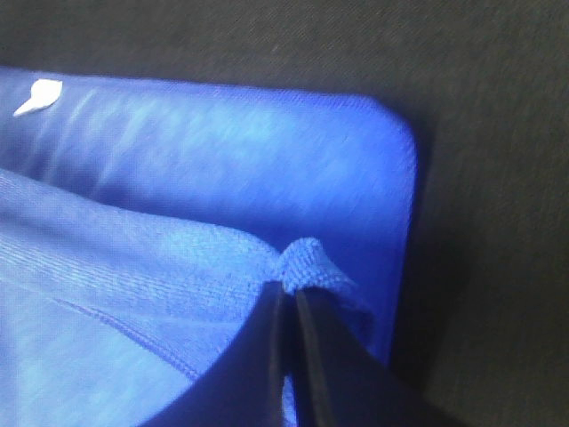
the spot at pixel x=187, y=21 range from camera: 0.277 metres
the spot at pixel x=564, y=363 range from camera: 0.170 metres
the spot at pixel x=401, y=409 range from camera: 0.063 metres
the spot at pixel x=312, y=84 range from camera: 0.235 metres
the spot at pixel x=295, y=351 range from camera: 0.104 metres
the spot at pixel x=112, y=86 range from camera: 0.281 metres
